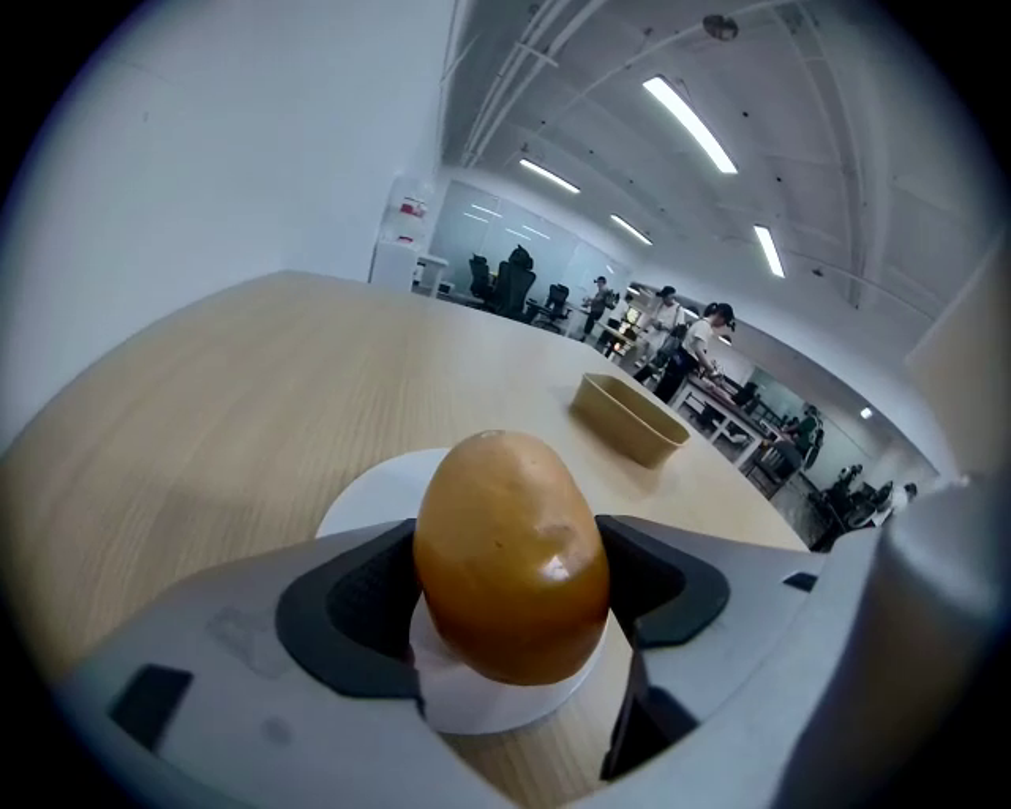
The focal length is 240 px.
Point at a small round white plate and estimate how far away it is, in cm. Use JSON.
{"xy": [379, 489], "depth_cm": 10.7}
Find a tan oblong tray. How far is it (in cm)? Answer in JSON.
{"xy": [631, 417], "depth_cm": 24.9}
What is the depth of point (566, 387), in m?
0.371
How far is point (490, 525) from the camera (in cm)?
6.1
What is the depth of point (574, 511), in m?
0.069
